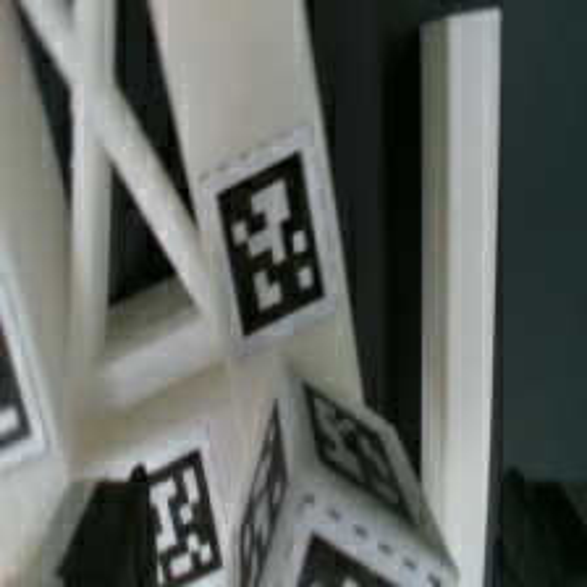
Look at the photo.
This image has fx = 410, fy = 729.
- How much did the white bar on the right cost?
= The photo can't show what the bar cost.
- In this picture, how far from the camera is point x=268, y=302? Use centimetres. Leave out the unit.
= 10
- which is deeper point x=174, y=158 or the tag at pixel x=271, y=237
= point x=174, y=158
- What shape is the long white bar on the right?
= It is a long, straight, narrow bar with flat faces.
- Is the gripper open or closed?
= It looks open.
